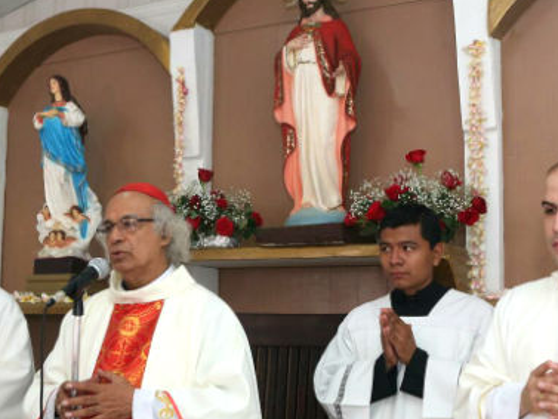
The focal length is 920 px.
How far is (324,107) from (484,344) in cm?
263

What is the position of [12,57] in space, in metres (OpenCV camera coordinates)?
(-2.17, -1.24, 7.57)

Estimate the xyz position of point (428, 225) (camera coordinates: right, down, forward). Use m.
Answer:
(0.74, 0.08, 4.53)

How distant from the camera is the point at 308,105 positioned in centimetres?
590

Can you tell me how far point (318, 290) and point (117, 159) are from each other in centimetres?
206

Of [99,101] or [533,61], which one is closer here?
[533,61]

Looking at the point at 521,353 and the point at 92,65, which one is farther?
the point at 92,65

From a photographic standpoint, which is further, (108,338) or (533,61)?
(533,61)

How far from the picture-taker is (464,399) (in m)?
3.50

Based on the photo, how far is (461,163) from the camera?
5.80m

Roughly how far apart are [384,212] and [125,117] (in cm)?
290

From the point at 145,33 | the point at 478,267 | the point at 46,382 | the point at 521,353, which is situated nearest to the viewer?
the point at 521,353

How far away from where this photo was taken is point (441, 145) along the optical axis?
5.89 metres

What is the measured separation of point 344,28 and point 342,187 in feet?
3.38

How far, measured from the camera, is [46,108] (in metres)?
6.83

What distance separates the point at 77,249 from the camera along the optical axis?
22.2ft

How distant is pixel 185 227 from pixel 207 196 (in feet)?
6.16

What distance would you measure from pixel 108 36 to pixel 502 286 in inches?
152

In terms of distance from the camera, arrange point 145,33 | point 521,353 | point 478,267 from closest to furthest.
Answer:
point 521,353
point 478,267
point 145,33

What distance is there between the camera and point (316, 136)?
19.2ft

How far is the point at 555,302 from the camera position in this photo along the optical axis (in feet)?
11.1

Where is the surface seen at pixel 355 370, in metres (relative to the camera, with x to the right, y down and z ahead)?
(0.36, 0.76, 4.31)

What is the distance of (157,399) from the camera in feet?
11.5
